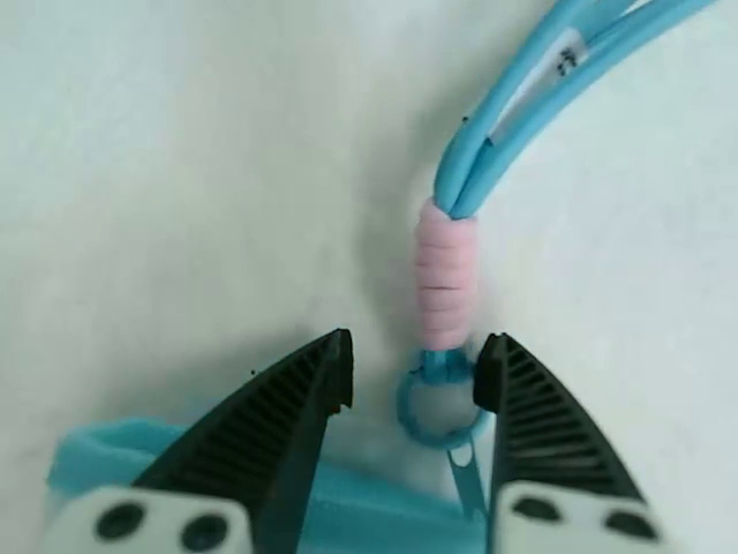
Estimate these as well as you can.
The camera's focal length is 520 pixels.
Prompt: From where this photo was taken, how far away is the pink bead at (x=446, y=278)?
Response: Roughly 5.2 inches.

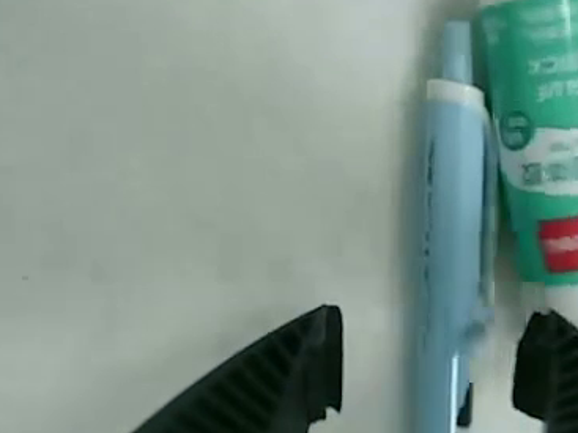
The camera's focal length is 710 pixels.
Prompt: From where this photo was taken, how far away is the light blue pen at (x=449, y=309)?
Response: Roughly 5.2 inches.

